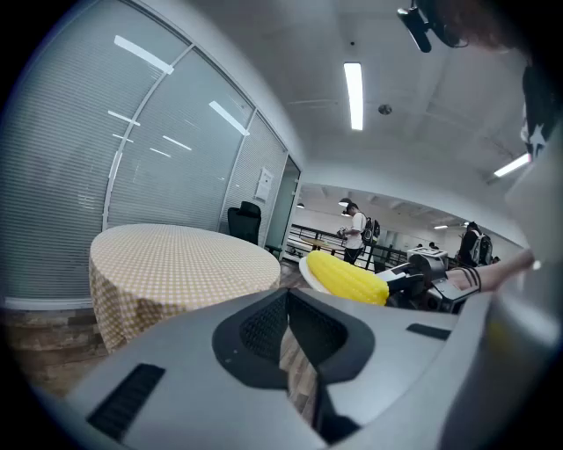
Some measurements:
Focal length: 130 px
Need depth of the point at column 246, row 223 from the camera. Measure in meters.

1.69 m

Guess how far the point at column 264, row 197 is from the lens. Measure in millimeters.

2256 mm

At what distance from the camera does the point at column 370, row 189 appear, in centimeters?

274 cm

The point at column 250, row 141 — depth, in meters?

1.65 m

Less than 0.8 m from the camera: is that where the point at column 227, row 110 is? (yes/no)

no

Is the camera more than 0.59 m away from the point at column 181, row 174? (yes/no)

yes

